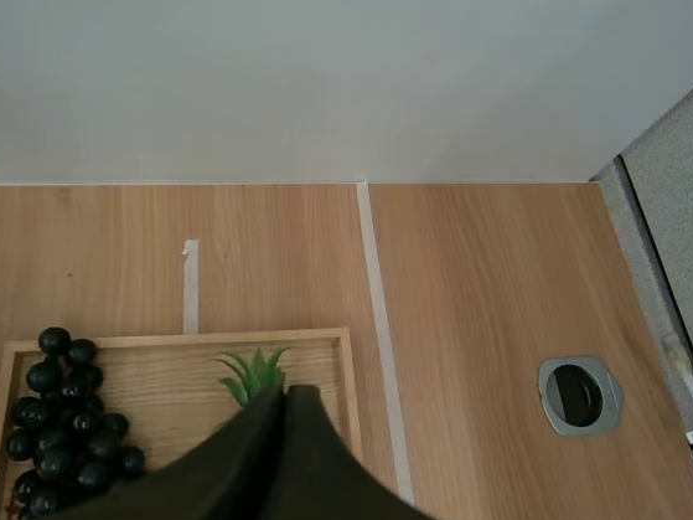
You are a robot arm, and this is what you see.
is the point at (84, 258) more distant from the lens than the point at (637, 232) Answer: No
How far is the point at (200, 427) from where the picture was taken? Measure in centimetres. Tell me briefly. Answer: Somewhere near 36.6 centimeters.
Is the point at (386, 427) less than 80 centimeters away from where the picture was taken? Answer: Yes
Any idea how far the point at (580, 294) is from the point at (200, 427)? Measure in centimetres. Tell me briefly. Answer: roughly 37.4 centimeters
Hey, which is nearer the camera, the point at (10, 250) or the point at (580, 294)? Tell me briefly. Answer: Pretty sure it's the point at (10, 250).
